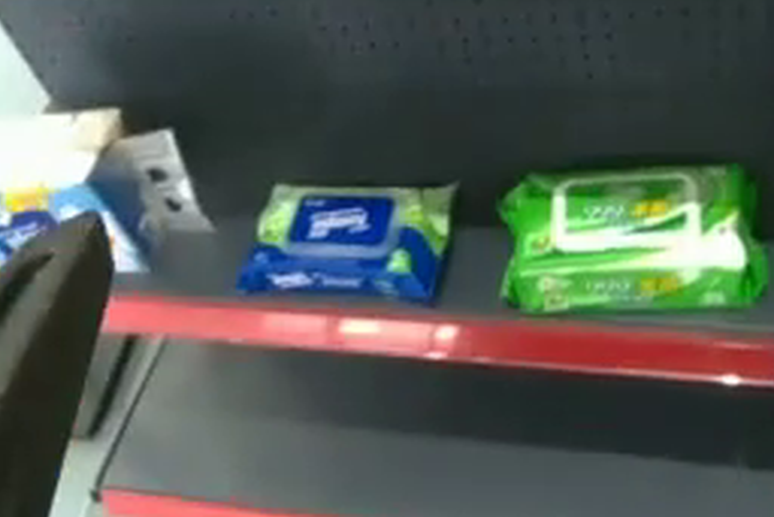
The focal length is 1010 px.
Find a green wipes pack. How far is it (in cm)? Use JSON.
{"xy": [627, 237], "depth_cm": 77.4}
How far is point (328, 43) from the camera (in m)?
0.88
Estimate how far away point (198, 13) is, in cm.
91.9
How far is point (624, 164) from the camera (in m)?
0.88
